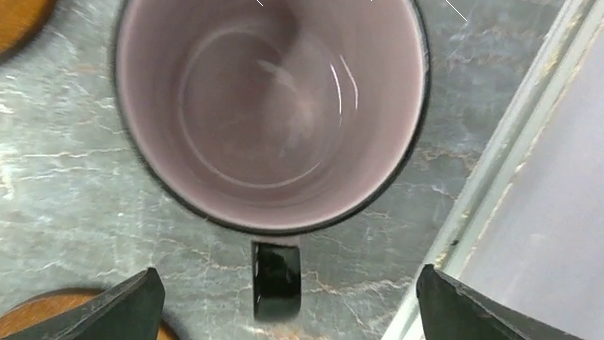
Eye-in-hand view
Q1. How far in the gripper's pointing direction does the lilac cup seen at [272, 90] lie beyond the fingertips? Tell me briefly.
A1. Something like 3.9 in.

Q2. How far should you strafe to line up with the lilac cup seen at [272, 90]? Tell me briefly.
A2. About 0.3 in to the left, I think.

